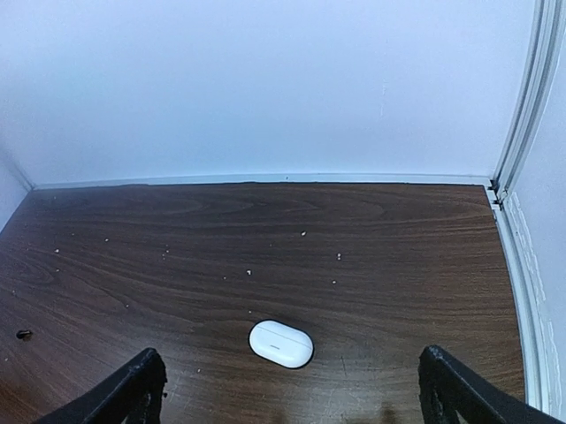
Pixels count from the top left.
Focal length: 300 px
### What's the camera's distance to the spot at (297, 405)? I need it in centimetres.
25.2

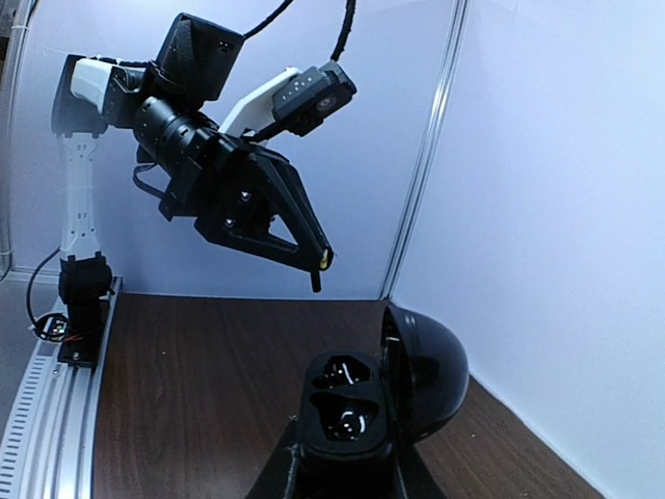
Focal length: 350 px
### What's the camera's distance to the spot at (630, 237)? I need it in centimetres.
45.3

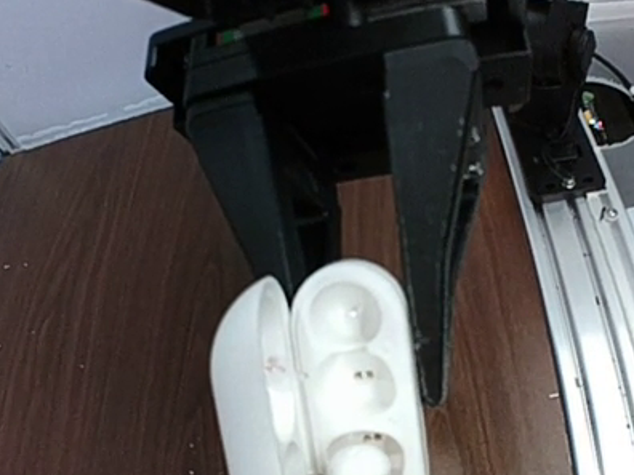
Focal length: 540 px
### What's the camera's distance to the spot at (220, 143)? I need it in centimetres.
12.2

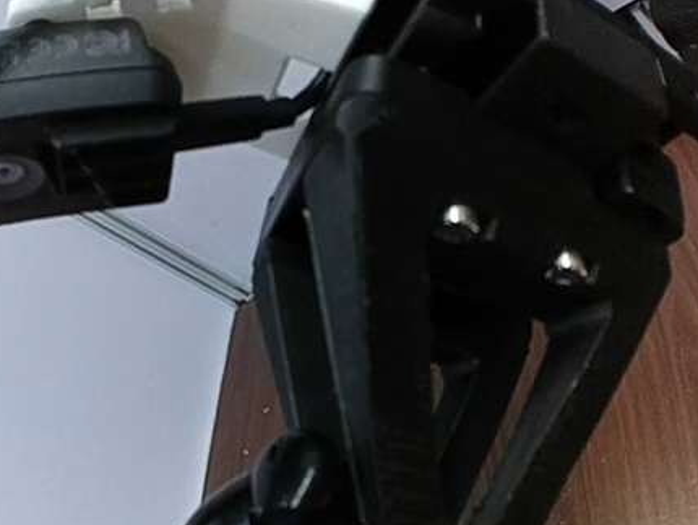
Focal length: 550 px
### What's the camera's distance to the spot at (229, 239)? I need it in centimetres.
83.9

